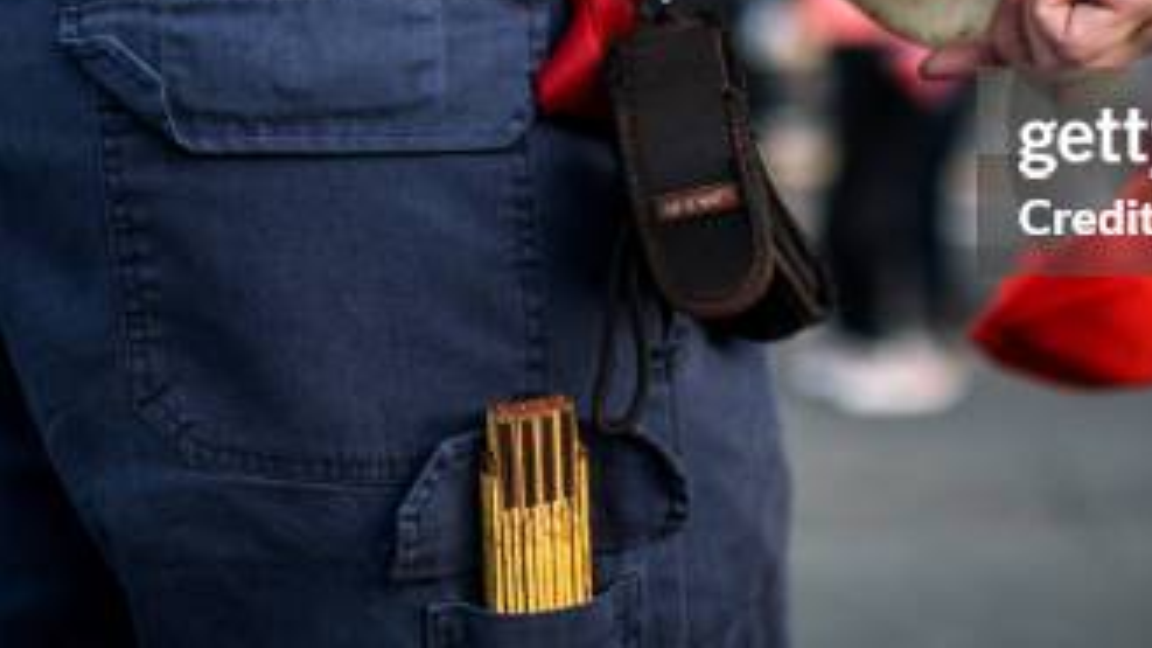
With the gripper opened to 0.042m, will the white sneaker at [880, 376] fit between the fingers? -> No.
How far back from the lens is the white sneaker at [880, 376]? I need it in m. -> Looks like 3.85m.
